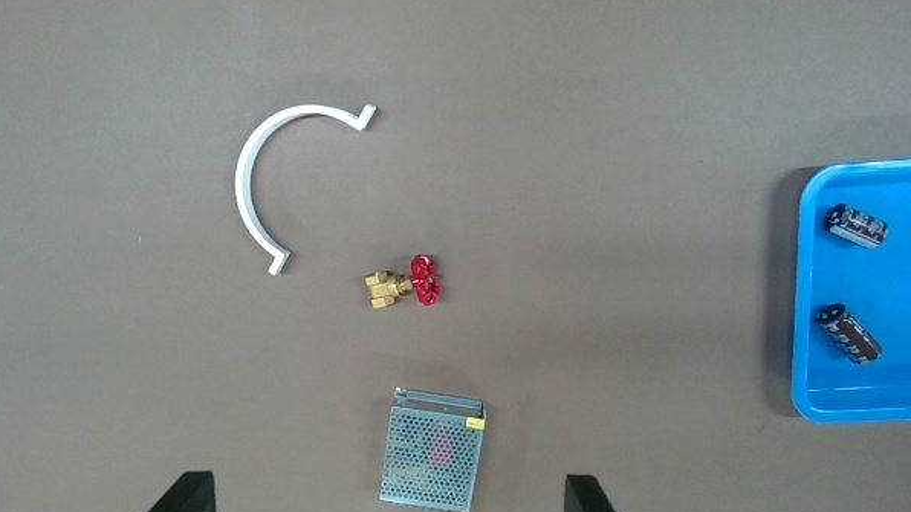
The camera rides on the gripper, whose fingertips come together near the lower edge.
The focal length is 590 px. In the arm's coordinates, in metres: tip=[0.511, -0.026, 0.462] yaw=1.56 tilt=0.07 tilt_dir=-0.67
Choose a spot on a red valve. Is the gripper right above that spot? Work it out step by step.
Red valve: pixel (427, 277)
Spot straight below the gripper: (436, 279)
Gap right in the picture: about -0.009 m
Gap up in the picture: about 0.005 m
Picture right, in the arm's axes = (cos(yaw), sin(yaw)) = (cos(1.56), sin(1.56)) = (0.011, 1.000)
Picture up, in the arm's axes = (-sin(yaw), cos(yaw)) = (-1.000, 0.011)
Move = gap right * picture right + gap up * picture up = -0.009 * (0.011, 1.000) + 0.005 * (-1.000, 0.011) = (-0.005, -0.009) m
Target = tip + move = (0.511, -0.026) + (-0.005, -0.009) = (0.506, -0.035) m
Length of the move = sqrt((-0.005)^2 + (-0.009)^2) = 0.010 m
Lined up (within 0.02 m)? 0.010 < 0.02, so yes
